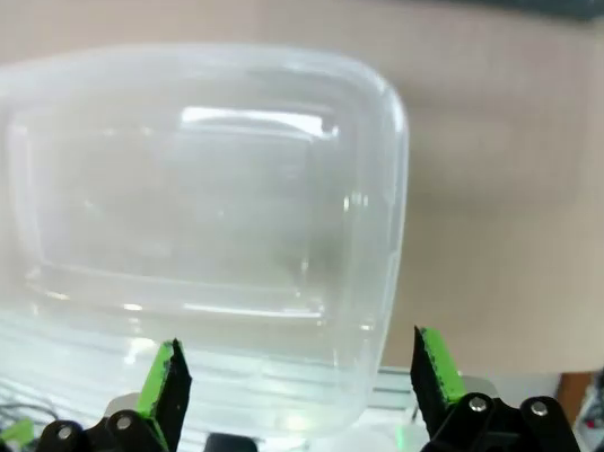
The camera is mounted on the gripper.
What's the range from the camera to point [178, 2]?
Roughly 9.8 in.

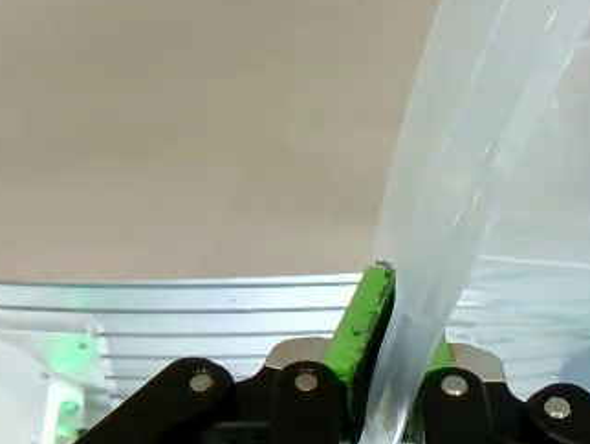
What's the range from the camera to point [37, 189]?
Roughly 14.0 in.

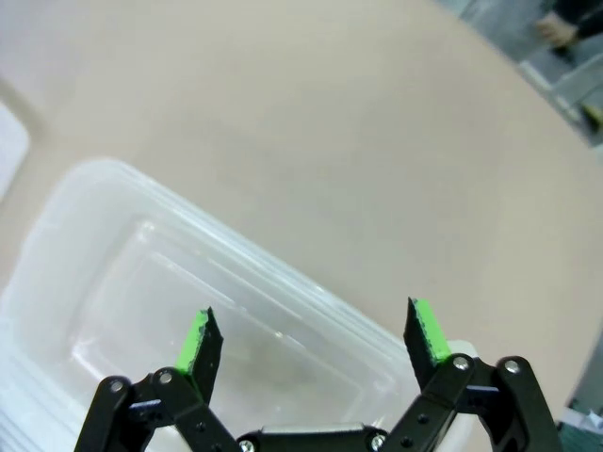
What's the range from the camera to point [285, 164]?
Roughly 12.0 in.

